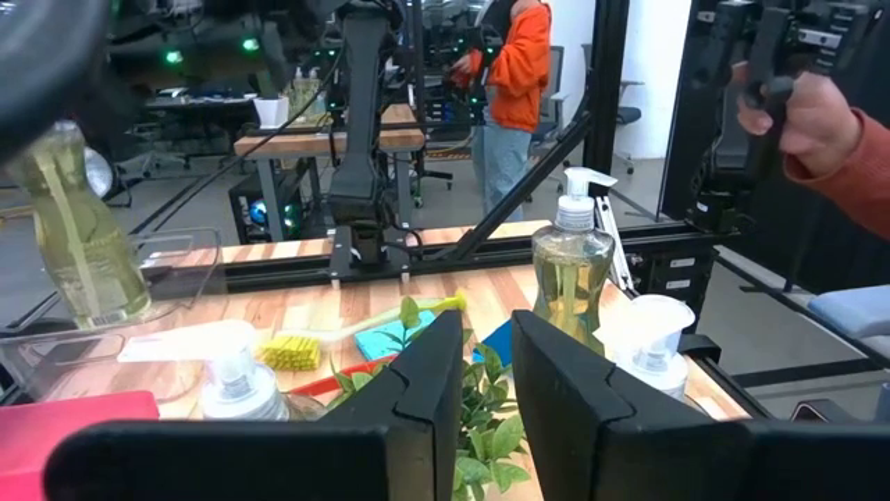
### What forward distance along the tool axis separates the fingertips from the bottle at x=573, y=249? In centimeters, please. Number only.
23

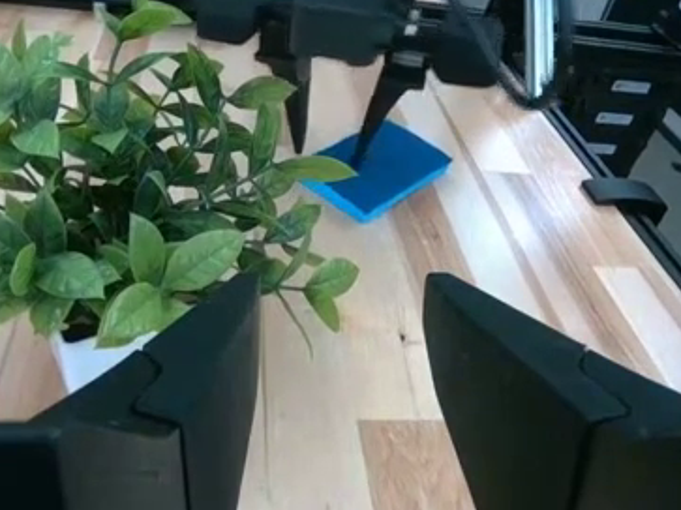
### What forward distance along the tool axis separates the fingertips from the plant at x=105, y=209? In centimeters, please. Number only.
10

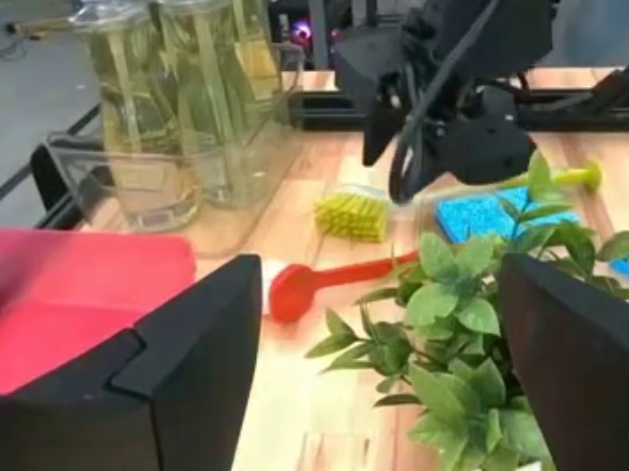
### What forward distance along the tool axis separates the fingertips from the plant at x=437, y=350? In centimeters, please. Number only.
9

